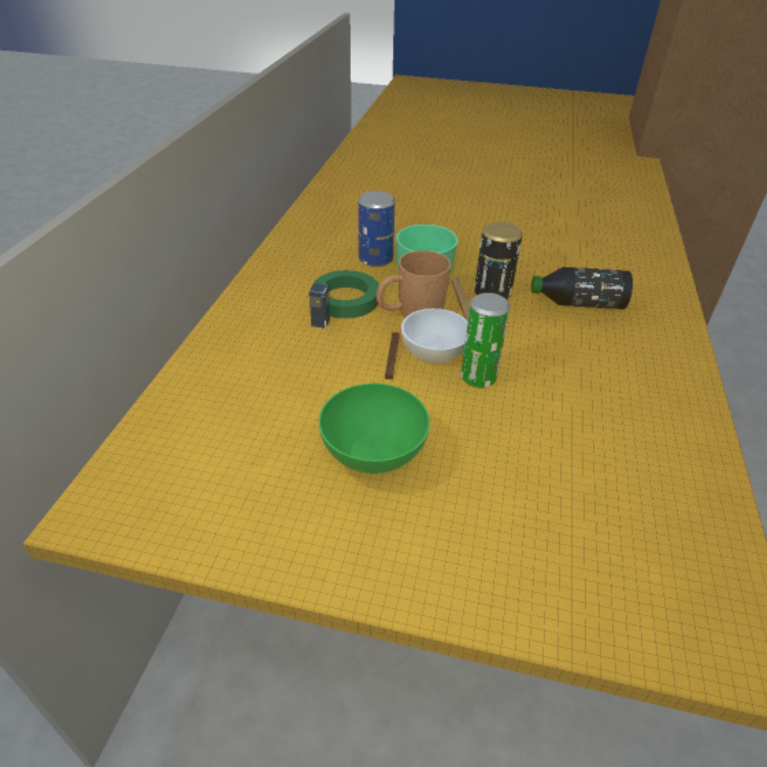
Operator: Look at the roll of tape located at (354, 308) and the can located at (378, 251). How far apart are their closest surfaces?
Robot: 6 centimetres
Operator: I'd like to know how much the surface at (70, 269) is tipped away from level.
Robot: 90°
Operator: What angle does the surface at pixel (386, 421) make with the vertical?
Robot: 43°
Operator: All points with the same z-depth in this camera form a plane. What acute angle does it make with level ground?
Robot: 49°
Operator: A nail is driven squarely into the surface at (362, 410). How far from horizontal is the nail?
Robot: 35°
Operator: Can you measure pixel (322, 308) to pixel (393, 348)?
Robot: 13 centimetres
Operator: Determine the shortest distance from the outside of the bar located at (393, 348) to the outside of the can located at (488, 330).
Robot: 10 centimetres
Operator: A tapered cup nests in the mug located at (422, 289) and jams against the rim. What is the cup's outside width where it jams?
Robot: 8 centimetres
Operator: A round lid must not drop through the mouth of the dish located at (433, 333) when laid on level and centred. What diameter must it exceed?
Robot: 10 centimetres
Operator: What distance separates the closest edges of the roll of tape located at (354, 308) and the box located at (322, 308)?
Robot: 1 centimetre
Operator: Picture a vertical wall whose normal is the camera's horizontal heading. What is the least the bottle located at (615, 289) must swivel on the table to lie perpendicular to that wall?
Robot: 86°
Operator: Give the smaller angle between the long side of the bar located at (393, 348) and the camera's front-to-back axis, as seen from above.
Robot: 5°
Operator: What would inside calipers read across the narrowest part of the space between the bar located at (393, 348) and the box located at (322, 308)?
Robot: 11 centimetres
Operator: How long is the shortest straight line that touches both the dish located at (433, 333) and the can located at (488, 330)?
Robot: 1 centimetre
